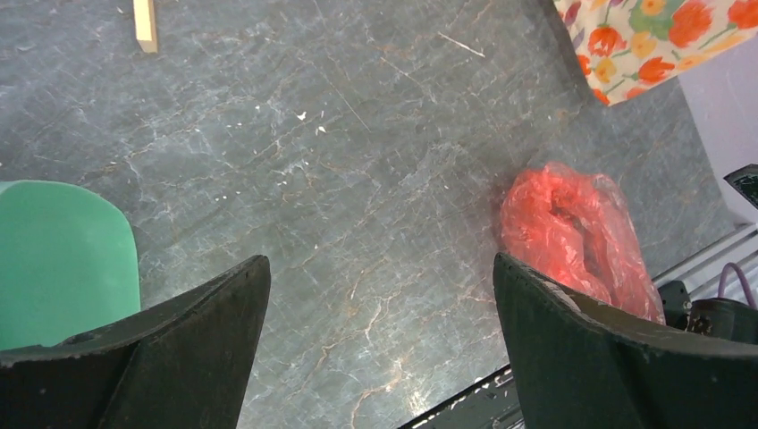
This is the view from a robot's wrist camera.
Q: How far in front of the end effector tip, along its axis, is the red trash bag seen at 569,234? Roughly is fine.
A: Roughly 7 inches.
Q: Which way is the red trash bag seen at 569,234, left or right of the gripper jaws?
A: Right.
